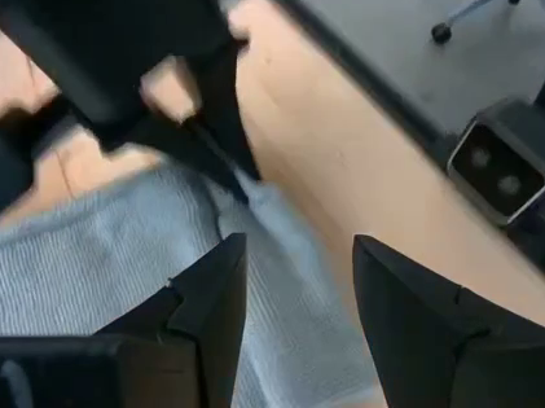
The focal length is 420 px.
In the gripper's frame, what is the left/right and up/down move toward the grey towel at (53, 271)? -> 11.9 cm left, 6.3 cm down
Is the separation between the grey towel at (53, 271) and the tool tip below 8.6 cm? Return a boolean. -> false
